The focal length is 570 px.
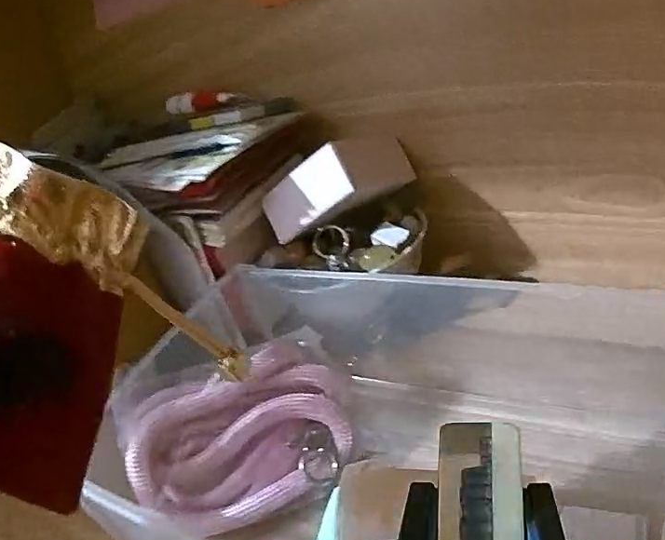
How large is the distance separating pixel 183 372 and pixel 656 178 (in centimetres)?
29.1

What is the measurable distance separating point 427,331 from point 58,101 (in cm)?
45.7

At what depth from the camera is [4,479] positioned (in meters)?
0.144

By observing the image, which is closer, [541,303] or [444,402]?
[541,303]

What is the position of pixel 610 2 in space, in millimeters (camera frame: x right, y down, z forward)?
(138, -152, 260)

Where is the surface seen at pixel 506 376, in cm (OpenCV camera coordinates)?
(8.8, 5.4, 27.7)

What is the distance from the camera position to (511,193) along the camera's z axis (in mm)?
358

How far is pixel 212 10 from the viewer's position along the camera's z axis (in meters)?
0.400

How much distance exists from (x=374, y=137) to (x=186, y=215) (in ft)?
0.429

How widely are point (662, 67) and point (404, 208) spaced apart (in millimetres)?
187

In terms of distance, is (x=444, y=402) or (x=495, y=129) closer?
(x=444, y=402)

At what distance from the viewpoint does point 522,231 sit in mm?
368

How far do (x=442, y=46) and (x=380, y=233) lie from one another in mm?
123

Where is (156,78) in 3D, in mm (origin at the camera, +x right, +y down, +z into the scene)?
(-159, -167, 466)

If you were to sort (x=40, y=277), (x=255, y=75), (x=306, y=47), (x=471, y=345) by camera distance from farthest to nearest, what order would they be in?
(x=255, y=75) > (x=306, y=47) > (x=471, y=345) > (x=40, y=277)

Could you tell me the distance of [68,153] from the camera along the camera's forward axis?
1.552 feet

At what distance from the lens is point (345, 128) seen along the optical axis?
0.400 m

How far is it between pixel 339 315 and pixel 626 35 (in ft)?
0.728

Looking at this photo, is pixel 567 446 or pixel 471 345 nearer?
pixel 567 446

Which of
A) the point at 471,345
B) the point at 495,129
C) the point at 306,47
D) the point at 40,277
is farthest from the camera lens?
the point at 306,47

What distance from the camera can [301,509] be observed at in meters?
0.269

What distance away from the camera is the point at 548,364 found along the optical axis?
0.257 metres

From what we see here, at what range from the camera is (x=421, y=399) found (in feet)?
1.009
